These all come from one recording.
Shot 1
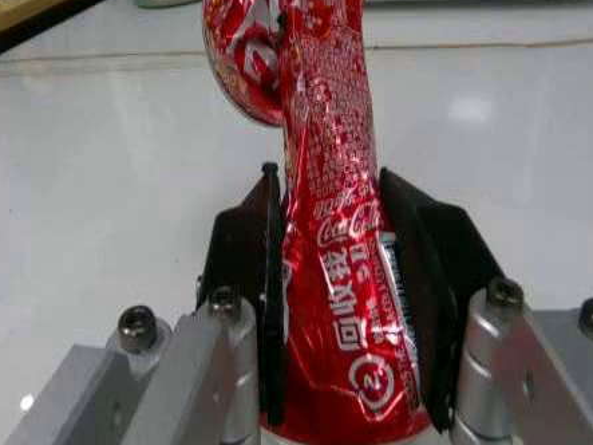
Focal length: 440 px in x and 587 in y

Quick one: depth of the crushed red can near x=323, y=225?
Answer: The distance from the camera to the crushed red can near x=323, y=225 comes out to 11.7 cm.
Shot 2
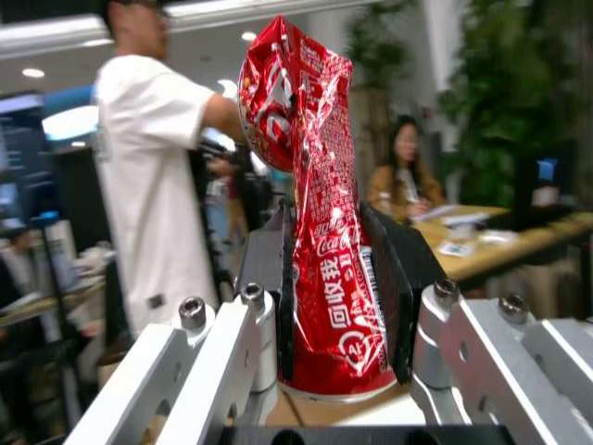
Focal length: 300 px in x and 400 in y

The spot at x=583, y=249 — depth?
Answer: The range from the camera to the spot at x=583, y=249 is 130.4 cm.
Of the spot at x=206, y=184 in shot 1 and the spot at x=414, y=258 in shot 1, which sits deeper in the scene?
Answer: Between the spot at x=206, y=184 in shot 1 and the spot at x=414, y=258 in shot 1, the object deeper in the scene is the spot at x=206, y=184 in shot 1.
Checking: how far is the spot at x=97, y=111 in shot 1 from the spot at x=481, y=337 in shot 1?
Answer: A string stretched from the spot at x=97, y=111 in shot 1 to the spot at x=481, y=337 in shot 1 would measure 32.4 cm.
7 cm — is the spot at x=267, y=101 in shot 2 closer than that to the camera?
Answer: no
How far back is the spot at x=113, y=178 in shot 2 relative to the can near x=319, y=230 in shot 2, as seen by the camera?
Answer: The depth gap between the can near x=319, y=230 in shot 2 and the farther spot at x=113, y=178 in shot 2 is 77.9 cm.
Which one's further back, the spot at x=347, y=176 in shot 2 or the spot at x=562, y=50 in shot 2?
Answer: Of the spot at x=347, y=176 in shot 2 and the spot at x=562, y=50 in shot 2, the more remote from the camera is the spot at x=562, y=50 in shot 2.
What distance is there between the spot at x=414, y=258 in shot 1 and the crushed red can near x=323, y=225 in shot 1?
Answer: The distance separating the spot at x=414, y=258 in shot 1 and the crushed red can near x=323, y=225 in shot 1 is roughly 2.5 cm.
